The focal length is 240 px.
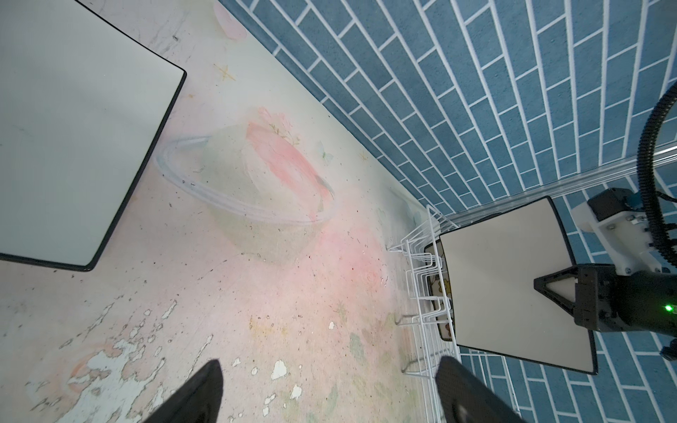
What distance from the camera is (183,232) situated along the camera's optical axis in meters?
0.242

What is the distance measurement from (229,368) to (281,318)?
76mm

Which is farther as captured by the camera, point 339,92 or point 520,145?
point 520,145

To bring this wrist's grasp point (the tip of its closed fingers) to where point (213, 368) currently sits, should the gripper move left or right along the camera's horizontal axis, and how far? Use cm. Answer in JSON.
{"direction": "left", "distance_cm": 4.2}

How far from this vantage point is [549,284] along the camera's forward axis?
325mm

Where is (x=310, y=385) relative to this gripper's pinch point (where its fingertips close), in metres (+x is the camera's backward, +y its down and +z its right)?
(-0.208, 0.132, -0.023)

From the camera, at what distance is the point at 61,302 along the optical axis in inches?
6.74

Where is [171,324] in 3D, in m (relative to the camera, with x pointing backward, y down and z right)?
(-0.214, 0.079, -0.143)

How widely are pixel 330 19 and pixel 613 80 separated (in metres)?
0.541

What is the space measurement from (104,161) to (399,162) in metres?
0.617

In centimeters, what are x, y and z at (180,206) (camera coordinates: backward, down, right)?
(-24.6, -2.4, -15.4)

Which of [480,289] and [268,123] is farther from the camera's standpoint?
[480,289]

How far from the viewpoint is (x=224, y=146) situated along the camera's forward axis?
11.85 inches

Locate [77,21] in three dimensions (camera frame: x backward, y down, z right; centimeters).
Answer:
(-22.4, -18.5, -23.6)

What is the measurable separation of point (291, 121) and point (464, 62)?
338 mm

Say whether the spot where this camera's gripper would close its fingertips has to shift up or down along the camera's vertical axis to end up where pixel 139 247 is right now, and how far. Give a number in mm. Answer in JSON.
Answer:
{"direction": "up", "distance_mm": 38}

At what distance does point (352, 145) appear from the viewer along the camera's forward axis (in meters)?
0.542

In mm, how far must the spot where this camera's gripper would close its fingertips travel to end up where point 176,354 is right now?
187

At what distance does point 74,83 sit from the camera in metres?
0.209

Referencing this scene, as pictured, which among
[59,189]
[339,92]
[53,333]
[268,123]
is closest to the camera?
[53,333]

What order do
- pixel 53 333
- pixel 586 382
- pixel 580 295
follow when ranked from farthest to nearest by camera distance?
1. pixel 586 382
2. pixel 580 295
3. pixel 53 333

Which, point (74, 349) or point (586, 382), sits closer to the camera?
point (74, 349)

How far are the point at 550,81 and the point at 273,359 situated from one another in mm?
666

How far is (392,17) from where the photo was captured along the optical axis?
38.7 centimetres

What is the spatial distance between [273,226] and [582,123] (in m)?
0.712

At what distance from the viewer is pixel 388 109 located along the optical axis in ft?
1.739

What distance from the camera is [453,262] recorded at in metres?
0.463
